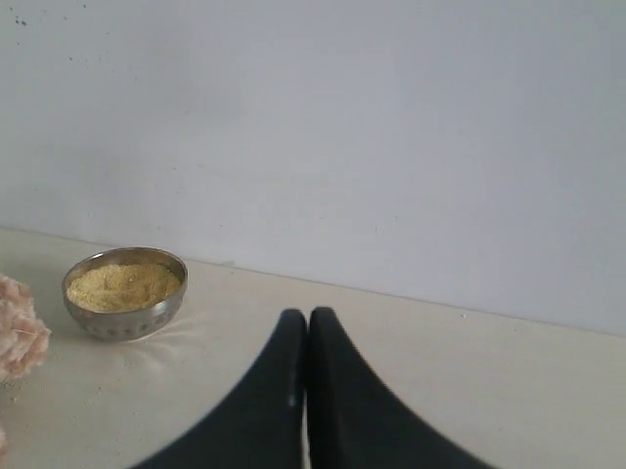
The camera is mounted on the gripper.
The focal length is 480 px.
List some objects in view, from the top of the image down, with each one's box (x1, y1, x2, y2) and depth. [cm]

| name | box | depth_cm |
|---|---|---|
| metal bowl | [63, 247, 188, 342] | 53.1 |
| yellow crumbs | [67, 264, 181, 313] | 59.2 |

